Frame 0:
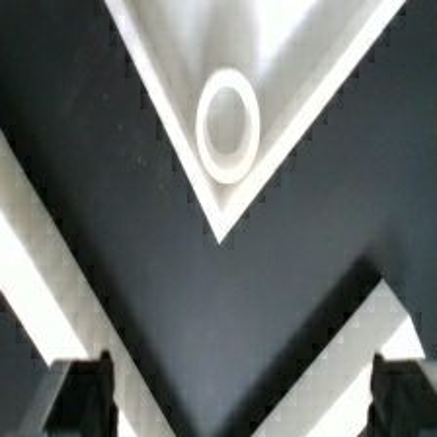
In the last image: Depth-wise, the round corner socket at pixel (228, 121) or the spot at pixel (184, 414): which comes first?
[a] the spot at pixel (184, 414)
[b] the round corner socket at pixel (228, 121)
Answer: [b]
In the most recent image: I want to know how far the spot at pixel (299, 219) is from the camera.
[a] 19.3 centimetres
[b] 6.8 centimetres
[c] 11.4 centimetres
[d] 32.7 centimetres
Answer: [a]
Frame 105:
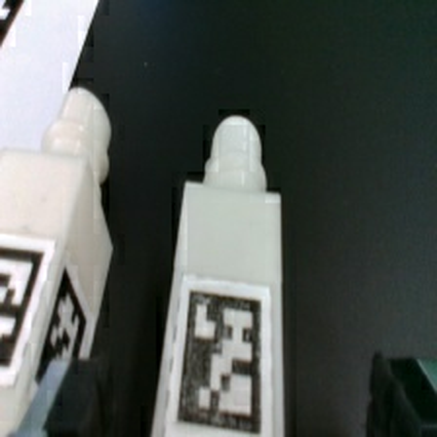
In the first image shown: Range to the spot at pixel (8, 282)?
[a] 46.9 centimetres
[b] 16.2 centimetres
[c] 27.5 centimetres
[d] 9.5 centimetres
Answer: [b]
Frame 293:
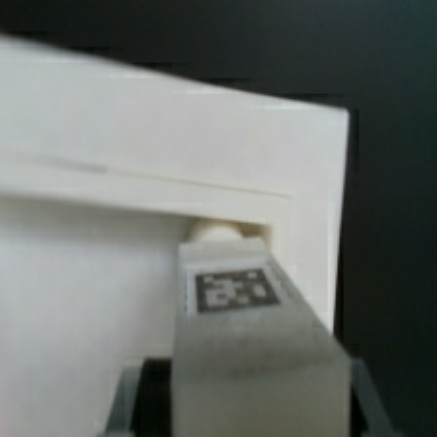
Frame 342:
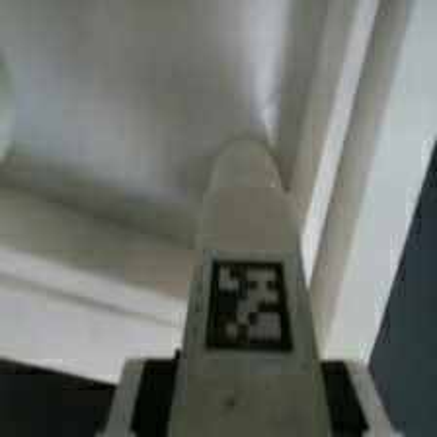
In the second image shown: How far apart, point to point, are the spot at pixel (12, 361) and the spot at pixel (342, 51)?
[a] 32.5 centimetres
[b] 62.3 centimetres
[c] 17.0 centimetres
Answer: [c]
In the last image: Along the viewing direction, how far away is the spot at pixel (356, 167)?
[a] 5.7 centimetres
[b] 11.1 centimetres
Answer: [b]
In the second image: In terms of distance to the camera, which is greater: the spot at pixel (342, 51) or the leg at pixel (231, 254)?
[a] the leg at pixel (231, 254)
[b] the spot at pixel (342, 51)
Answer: [b]
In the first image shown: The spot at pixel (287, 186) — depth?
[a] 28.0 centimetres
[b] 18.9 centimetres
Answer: [b]
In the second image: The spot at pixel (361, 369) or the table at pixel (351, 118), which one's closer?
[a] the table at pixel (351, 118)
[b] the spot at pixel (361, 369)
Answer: [b]
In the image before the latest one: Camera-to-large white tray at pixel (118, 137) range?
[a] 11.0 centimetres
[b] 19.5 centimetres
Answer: [a]
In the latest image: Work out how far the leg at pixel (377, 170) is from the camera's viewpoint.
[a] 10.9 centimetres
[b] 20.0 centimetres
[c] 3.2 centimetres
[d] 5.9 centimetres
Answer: [a]
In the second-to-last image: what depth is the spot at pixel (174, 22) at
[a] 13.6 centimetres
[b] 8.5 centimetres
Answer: [a]
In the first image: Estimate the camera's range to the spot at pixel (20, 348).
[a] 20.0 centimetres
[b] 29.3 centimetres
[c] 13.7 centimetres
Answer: [a]
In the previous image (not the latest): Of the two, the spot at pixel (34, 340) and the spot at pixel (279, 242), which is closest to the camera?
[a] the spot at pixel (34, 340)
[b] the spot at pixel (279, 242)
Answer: [b]
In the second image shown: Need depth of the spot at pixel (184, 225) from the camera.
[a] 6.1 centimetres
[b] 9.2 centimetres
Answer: [b]
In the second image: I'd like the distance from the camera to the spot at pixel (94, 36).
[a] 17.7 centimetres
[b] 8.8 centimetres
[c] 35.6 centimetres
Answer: [a]
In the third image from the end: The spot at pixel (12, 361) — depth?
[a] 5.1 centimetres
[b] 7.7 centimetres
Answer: [b]
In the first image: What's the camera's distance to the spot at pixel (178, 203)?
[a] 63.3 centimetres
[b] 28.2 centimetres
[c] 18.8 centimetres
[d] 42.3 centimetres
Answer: [c]
